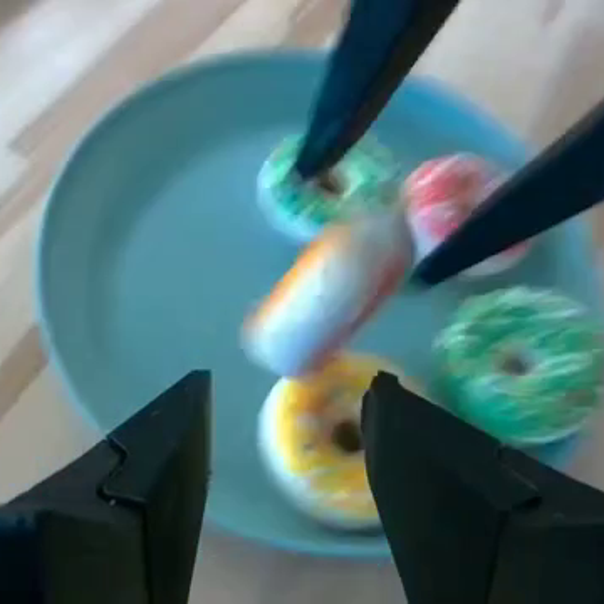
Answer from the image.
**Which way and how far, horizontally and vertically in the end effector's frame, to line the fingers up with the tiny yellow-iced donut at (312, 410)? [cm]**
right 0.8, down 2.5

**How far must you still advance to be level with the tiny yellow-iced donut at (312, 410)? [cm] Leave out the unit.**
3.8

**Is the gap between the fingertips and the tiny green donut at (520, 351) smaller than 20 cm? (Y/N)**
Y

